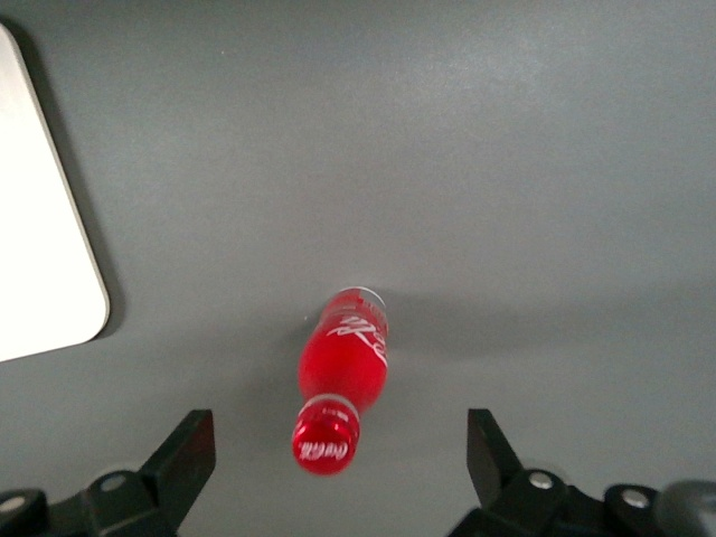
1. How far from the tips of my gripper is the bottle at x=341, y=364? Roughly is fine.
6cm
